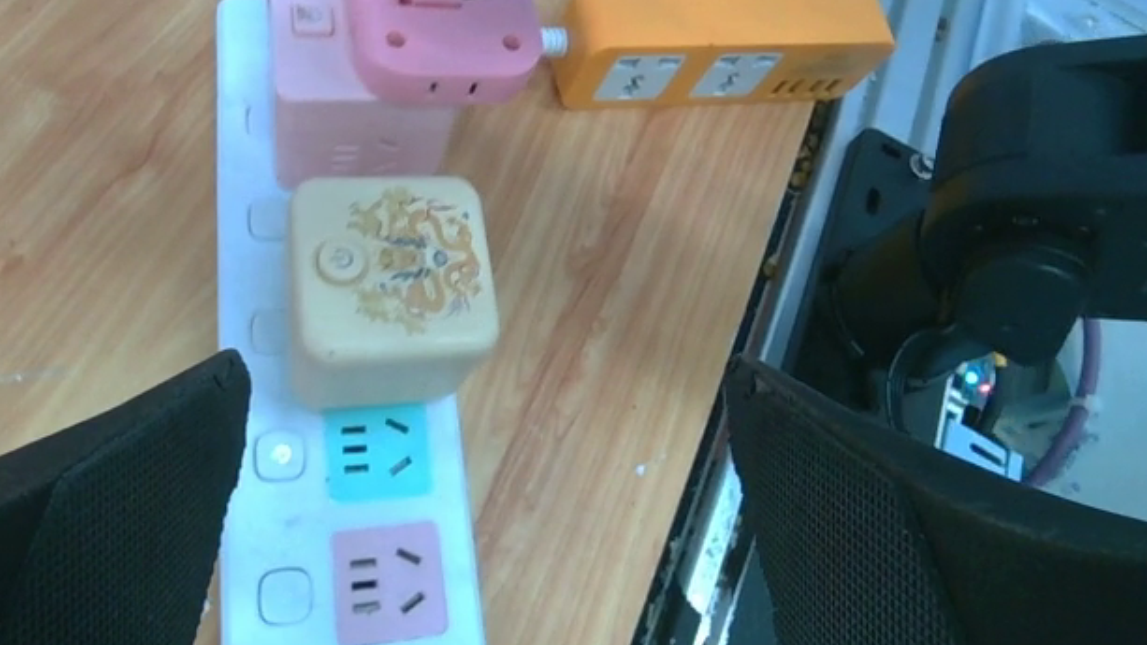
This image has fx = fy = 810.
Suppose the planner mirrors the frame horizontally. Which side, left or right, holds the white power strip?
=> Right.
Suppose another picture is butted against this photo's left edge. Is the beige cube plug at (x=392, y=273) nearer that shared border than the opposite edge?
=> Yes.
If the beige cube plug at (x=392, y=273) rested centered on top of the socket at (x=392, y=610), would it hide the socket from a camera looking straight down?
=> Yes.
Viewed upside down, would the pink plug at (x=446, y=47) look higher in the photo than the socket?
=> No.
